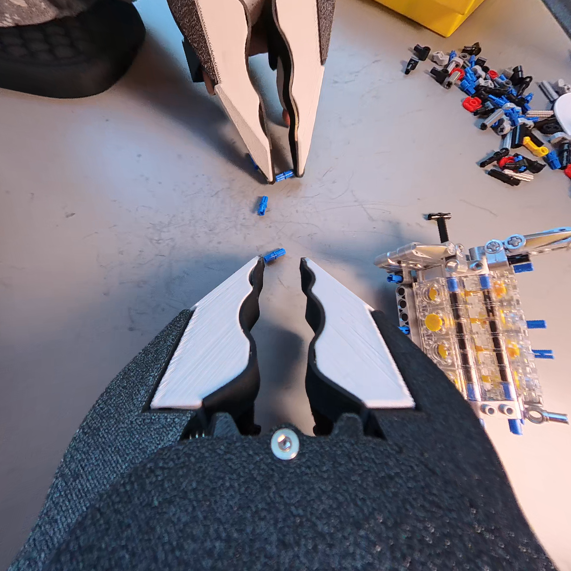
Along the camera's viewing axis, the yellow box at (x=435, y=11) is 23.8 cm out.
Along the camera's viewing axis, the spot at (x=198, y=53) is 13.7 cm out.
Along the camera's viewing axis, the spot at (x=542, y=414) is 12.6 cm out.
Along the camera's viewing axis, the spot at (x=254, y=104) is 15.4 cm out.
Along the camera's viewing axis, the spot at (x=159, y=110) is 20.9 cm out.
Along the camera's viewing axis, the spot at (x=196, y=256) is 17.2 cm out.
